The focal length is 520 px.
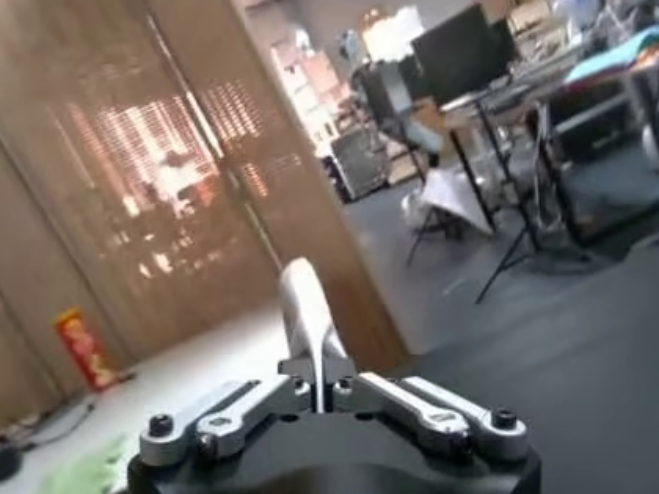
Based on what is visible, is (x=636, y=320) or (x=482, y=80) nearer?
(x=636, y=320)

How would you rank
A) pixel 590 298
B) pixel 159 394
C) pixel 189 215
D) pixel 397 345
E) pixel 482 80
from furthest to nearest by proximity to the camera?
pixel 482 80 → pixel 189 215 → pixel 397 345 → pixel 159 394 → pixel 590 298

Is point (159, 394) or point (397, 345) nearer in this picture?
point (159, 394)

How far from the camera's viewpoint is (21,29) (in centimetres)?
120.7

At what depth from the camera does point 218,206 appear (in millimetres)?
1334

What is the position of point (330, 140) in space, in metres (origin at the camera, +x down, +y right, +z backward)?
(-1.324, -0.002, -6.426)

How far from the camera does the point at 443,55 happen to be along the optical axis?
2.22 metres

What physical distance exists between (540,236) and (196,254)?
1912 millimetres

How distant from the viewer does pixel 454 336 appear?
7.755 feet

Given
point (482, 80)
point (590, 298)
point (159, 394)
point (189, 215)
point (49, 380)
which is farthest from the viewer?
point (482, 80)

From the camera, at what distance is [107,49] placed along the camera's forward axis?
1230 mm

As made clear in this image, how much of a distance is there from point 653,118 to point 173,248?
2081mm

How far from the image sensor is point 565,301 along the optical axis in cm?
63.4

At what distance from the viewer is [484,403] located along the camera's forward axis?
0.53m

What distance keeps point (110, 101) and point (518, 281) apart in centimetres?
200.7

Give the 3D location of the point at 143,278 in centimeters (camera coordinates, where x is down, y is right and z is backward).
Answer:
(8.5, -50.3, -136.1)

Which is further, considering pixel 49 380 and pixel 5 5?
pixel 49 380

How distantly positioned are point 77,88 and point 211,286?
1.982 feet

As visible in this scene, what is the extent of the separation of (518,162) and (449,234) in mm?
943

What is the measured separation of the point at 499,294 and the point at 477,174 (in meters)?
1.41

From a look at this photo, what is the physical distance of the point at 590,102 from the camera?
381.0cm

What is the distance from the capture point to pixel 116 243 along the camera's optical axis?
133.6 centimetres

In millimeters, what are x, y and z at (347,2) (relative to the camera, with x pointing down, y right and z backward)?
(-2985, 212, -6283)
